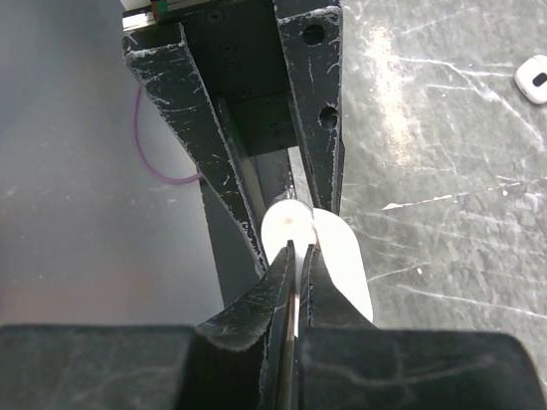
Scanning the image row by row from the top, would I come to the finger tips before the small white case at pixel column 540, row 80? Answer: No
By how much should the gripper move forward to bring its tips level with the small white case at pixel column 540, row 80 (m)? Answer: About 0.328 meters
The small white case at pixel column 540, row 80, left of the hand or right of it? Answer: Right
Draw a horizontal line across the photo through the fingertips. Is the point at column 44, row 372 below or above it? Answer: Below
